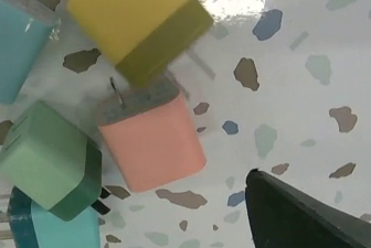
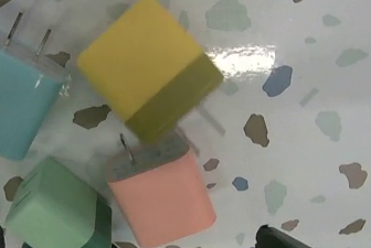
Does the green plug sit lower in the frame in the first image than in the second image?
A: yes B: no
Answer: B: no
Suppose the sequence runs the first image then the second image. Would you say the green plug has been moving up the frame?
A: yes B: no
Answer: B: no
